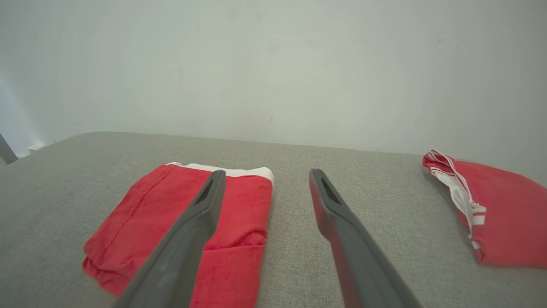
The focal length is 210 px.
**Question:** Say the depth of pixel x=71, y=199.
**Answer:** 29.7 cm

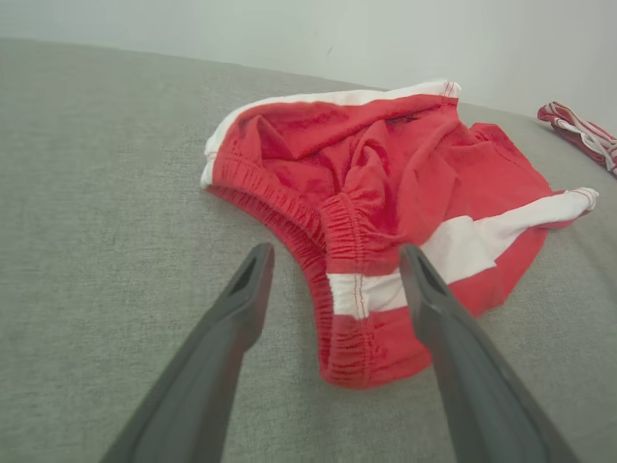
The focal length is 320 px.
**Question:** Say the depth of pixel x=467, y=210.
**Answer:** 22.2 cm

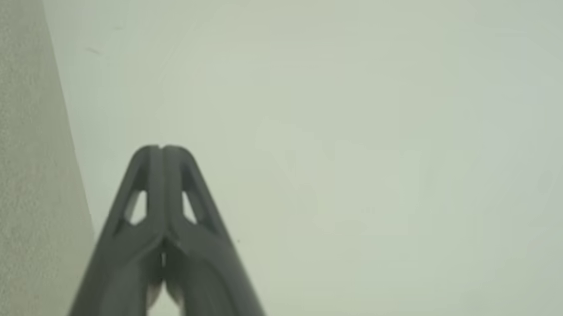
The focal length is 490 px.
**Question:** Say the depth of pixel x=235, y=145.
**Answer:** 70.6 cm

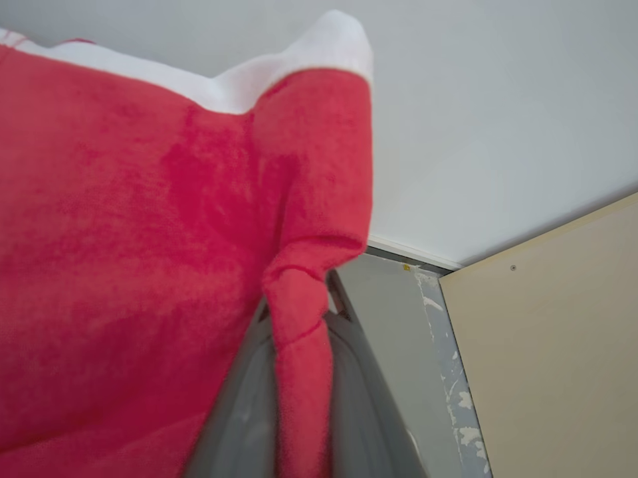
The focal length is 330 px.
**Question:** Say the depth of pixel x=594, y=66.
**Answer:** 44.6 cm

